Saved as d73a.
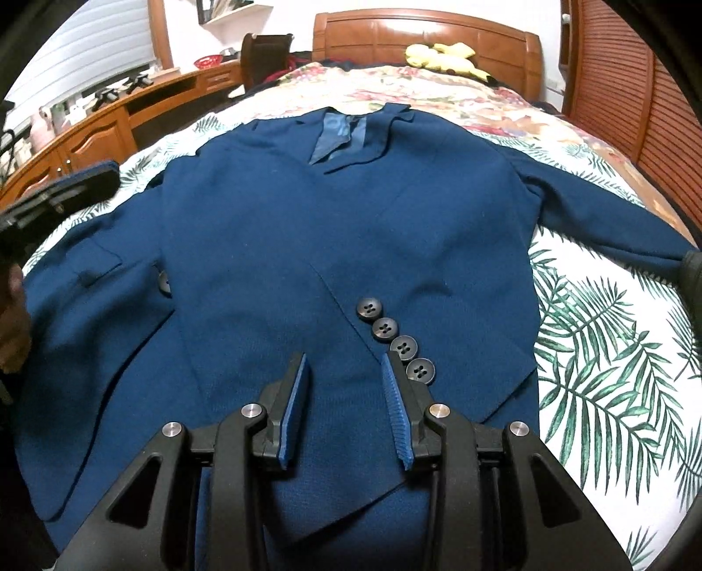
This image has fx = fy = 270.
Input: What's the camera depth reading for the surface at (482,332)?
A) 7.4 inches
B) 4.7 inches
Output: B
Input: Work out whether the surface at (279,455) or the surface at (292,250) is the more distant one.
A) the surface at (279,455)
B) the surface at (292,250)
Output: B
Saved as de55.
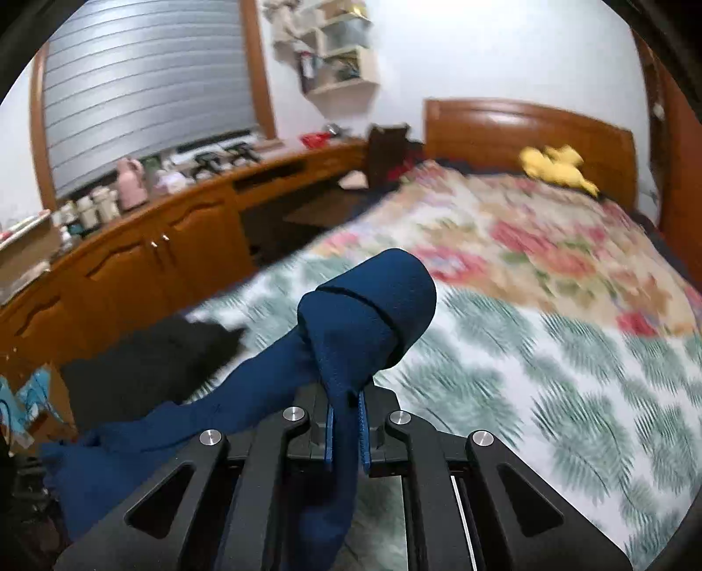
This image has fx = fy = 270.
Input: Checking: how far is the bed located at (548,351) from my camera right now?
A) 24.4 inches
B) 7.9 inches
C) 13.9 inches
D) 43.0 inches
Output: C
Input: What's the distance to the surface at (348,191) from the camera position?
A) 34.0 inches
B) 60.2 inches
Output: B
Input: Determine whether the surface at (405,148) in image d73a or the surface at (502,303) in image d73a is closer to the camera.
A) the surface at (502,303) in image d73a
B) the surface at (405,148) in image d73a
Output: A
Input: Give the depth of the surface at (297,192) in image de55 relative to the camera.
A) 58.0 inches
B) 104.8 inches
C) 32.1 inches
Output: A
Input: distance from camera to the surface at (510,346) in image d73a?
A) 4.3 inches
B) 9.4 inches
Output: A
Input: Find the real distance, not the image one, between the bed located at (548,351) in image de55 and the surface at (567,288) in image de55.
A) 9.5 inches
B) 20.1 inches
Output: A
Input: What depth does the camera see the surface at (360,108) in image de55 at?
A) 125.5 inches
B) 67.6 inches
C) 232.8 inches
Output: B
